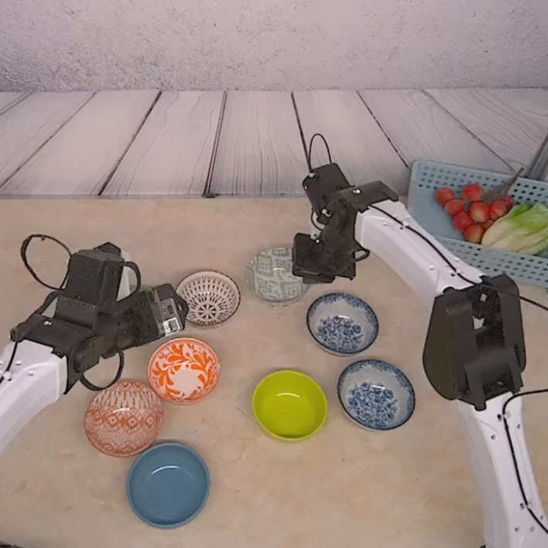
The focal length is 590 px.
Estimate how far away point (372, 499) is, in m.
0.844
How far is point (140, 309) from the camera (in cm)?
77.2
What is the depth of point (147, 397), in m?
0.905
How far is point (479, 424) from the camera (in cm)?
63.4
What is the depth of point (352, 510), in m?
0.836
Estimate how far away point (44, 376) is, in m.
0.565
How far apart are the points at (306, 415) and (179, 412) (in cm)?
20.0
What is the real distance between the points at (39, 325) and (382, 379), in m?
0.566
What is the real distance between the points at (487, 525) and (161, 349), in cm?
50.6
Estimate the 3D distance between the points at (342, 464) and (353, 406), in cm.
9.1
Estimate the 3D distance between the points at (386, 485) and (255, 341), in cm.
29.7
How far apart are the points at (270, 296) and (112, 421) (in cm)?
34.4
